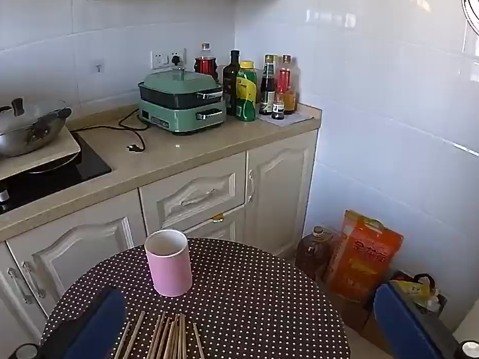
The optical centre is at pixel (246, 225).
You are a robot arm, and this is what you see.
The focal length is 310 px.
Along the camera axes (x forward, y left, z up), how far is the oil jug from the camera in each direction? Give signed values in m.
1.458, -0.322, -0.246
Give me the signed offset of the upright pink cup from the camera along each of the axes x forward, y left, z up, in m.
0.544, 0.143, -0.116
